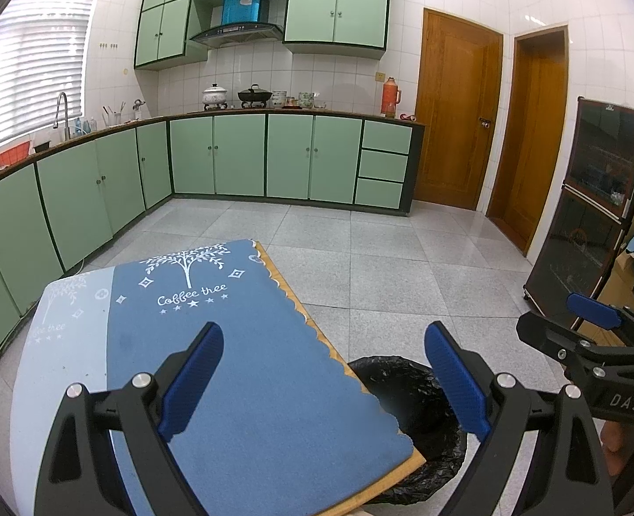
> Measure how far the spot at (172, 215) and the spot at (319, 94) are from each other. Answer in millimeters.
Approximately 1685 mm
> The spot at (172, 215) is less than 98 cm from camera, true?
No
